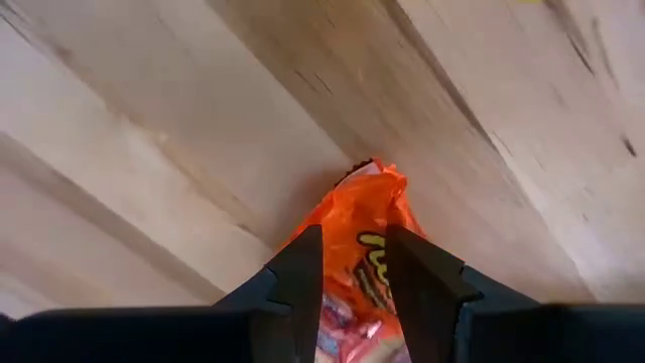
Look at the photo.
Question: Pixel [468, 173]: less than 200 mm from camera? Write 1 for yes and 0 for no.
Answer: 1

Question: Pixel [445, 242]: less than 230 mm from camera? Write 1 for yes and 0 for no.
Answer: 1

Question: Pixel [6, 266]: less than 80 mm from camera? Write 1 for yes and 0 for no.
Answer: 0

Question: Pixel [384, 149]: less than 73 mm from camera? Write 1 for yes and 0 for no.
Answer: 0

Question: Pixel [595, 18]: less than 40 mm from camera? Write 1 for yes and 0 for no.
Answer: 0

